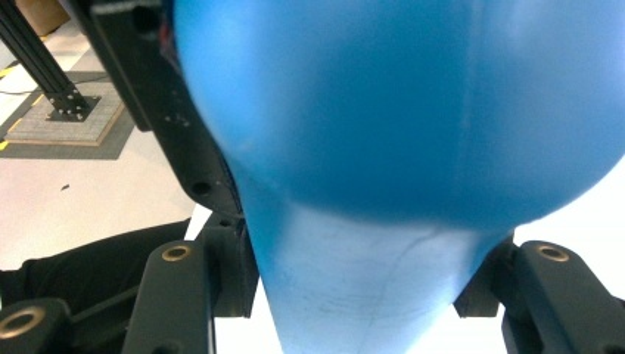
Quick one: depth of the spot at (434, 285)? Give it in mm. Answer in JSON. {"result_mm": 61}
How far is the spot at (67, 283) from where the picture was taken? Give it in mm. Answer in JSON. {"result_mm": 360}
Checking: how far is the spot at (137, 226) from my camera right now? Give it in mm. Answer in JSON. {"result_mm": 1110}
